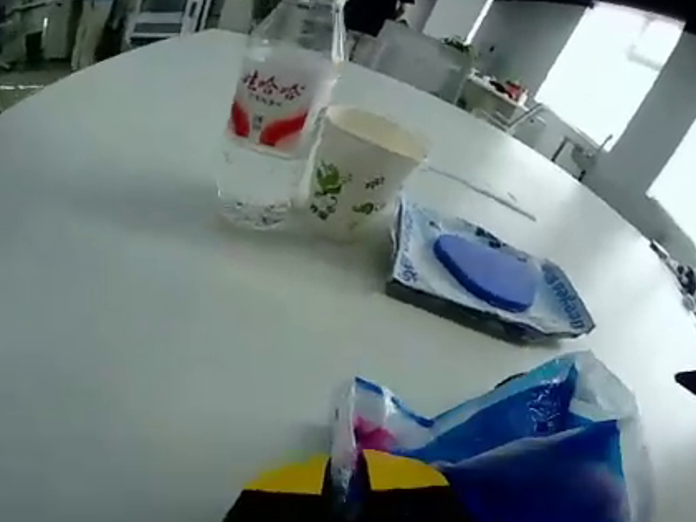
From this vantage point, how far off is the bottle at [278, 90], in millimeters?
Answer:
167 mm
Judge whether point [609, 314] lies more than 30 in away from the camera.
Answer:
no
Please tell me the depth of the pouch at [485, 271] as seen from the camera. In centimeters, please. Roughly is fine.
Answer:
28 cm
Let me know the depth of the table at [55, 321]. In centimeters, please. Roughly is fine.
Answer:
13 cm
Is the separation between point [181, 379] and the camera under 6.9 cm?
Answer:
no
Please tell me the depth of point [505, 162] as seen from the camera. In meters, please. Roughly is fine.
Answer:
0.65 m
